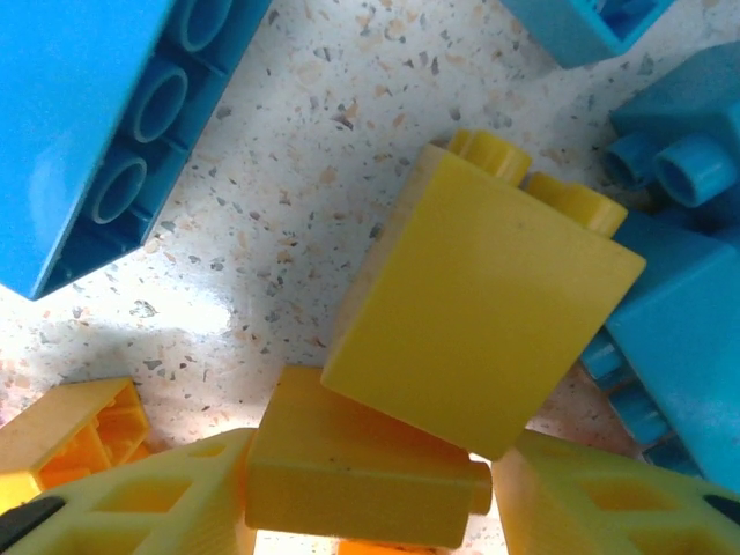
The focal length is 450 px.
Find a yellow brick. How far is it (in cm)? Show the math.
Location: (360, 474)
Opposite edges: (253, 444), (488, 471)
Size in the image = √((488 - 253)² + (471 - 444)²) = 237 px
Physical size ≈ 4.1 cm
Distance from the camera = focal length · physical size / size in the image = 450 · 4.1 / 237 = 7.8 cm
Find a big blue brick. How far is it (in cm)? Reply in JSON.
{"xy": [105, 128], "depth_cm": 5.8}
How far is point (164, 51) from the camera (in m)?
0.070
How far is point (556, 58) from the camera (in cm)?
7.6
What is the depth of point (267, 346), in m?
0.102
